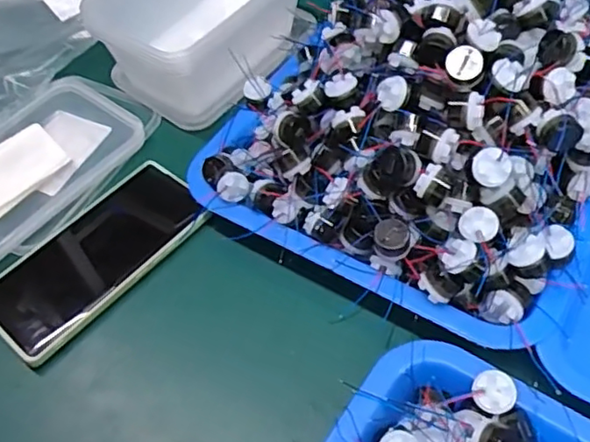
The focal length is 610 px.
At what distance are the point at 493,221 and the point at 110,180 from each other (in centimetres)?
27.5

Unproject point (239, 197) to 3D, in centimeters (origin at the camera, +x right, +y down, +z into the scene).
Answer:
(-3.7, -1.6, 41.2)

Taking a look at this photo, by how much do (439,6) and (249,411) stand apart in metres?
0.274

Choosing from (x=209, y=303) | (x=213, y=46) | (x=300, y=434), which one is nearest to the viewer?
(x=300, y=434)

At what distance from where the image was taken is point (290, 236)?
1.260 ft

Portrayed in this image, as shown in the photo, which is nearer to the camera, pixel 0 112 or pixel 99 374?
pixel 99 374

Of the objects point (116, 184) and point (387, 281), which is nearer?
point (387, 281)

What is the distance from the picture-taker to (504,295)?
35.3cm

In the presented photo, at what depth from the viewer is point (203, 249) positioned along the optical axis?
0.425 metres

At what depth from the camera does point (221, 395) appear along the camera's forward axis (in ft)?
1.221

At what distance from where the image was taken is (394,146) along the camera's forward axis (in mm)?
362

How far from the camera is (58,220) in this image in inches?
17.34

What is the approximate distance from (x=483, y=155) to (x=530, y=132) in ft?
0.128

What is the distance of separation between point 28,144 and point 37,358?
18.2 centimetres

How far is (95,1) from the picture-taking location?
479mm

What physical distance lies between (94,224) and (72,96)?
520 millimetres

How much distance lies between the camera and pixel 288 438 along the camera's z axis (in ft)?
1.162

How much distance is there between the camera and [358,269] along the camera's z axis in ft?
1.227

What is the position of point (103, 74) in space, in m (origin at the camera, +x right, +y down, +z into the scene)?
(-0.169, -0.129, 0.534)

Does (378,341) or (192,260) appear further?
(192,260)

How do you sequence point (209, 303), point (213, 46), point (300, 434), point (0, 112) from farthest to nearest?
point (0, 112)
point (213, 46)
point (209, 303)
point (300, 434)

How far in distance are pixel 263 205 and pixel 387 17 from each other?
14.5 centimetres

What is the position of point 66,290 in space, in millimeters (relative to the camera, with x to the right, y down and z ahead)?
(-162, 49, 431)
